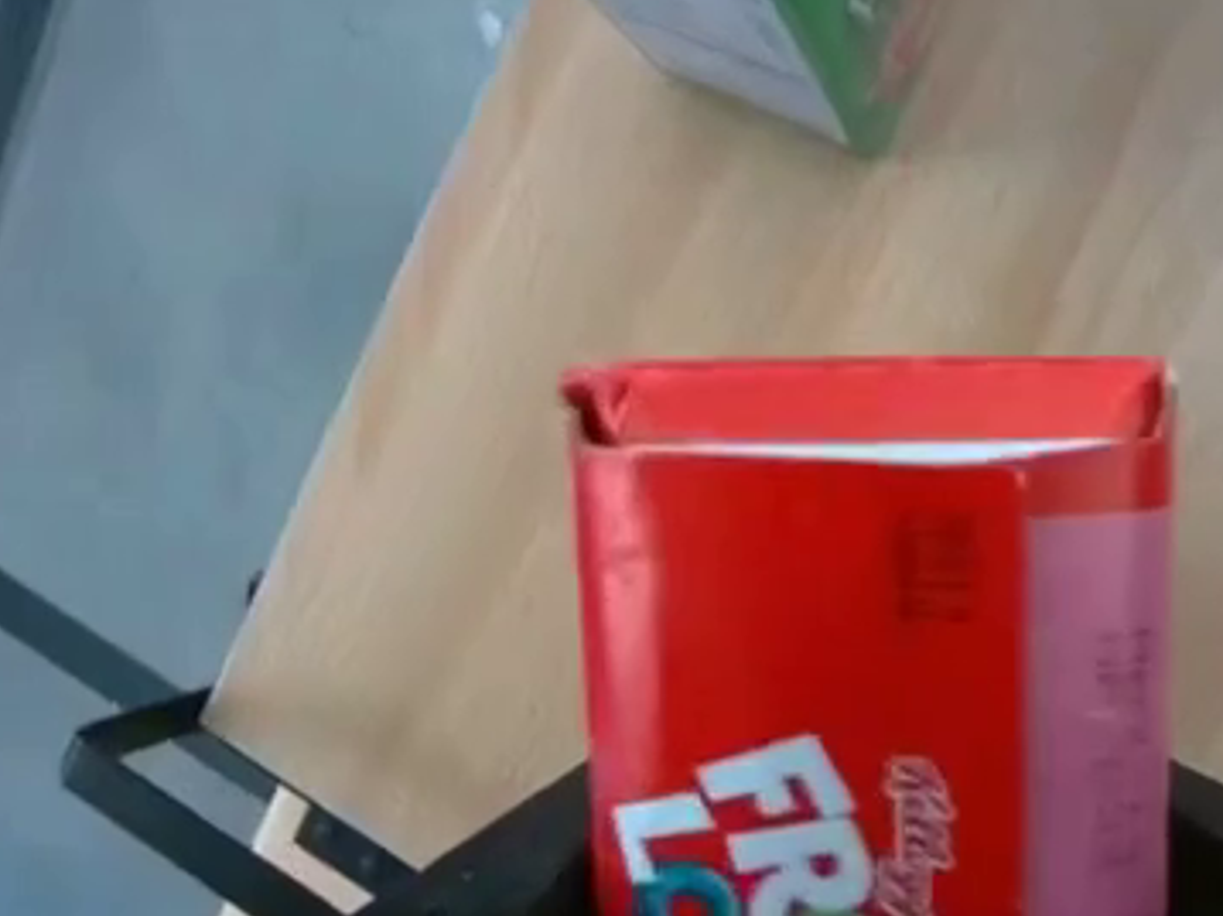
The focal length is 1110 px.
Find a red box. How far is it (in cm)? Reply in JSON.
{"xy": [879, 524], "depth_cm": 6.7}
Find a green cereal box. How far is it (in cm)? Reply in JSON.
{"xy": [804, 42], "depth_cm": 12.7}
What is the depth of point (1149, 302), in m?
0.179
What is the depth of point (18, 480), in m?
1.384
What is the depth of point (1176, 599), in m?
0.185
